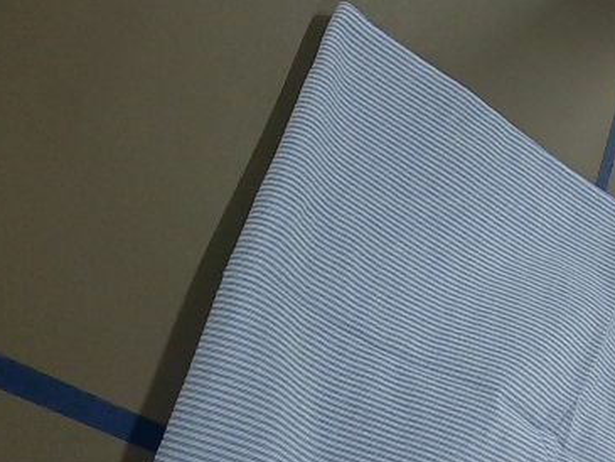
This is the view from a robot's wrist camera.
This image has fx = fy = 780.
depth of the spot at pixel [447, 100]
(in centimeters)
39.0 centimeters.
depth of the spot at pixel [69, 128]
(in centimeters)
29.4 centimeters.
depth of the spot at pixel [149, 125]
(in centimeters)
31.0 centimeters.
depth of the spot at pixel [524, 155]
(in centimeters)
41.0 centimeters.
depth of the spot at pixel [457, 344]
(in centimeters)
37.2 centimeters.
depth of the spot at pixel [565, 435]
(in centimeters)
40.4 centimeters.
